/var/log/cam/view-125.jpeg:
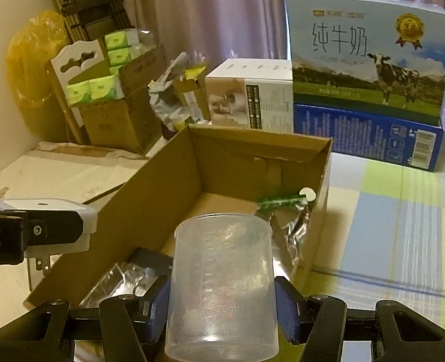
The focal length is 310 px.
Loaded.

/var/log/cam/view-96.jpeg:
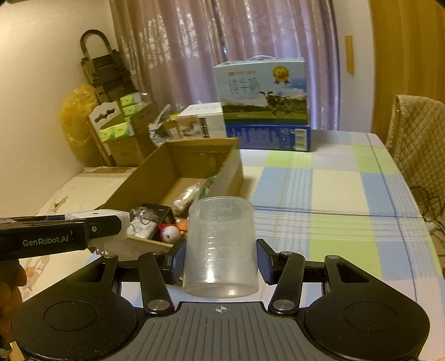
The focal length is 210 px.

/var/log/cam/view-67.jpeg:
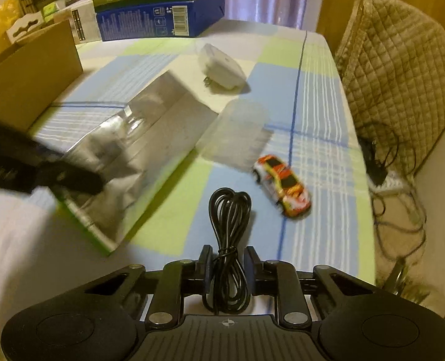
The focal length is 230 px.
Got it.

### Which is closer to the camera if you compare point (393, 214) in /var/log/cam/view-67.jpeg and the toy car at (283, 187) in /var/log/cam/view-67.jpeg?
the toy car at (283, 187) in /var/log/cam/view-67.jpeg

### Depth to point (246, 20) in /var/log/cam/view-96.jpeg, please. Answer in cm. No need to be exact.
Close to 125 cm.

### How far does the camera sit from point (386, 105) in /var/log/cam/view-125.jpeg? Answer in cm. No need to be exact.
The depth is 49 cm.

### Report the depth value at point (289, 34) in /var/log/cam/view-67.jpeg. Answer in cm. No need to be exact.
It's roughly 49 cm from the lens.

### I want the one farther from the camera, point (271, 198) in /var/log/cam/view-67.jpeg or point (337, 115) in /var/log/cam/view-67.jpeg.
Point (337, 115) in /var/log/cam/view-67.jpeg is farther.

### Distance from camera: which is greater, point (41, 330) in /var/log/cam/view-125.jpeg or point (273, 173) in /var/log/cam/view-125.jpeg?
Point (273, 173) in /var/log/cam/view-125.jpeg, by depth.

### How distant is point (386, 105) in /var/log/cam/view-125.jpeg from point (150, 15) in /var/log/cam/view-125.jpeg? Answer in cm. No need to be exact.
I get 169 cm.

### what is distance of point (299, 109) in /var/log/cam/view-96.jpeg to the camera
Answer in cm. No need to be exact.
Estimated at 59 cm.

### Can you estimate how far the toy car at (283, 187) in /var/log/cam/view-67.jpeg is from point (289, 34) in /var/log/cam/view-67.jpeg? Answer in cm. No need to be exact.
Looks like 50 cm.

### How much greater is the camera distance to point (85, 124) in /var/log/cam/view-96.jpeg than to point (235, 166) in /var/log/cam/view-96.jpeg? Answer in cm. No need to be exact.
Depth difference is 84 cm.

